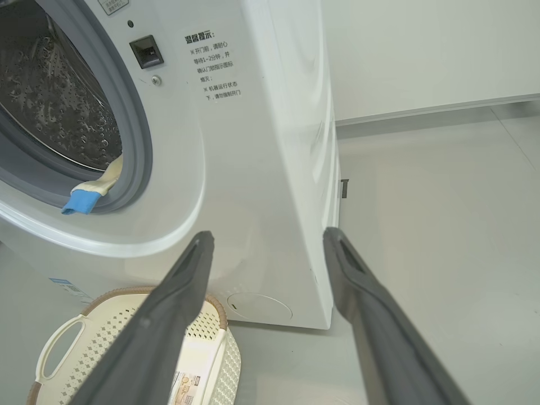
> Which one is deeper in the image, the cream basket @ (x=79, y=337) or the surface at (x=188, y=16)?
The cream basket @ (x=79, y=337) is the farther one.
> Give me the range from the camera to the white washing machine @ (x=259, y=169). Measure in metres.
That's 0.24 m.
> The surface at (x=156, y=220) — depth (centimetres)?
Maybe 37 cm.
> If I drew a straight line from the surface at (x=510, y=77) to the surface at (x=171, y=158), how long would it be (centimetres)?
Roughly 81 cm.
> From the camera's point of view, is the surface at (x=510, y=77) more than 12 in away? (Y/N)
Y.
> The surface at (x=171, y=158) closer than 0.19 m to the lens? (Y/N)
N.
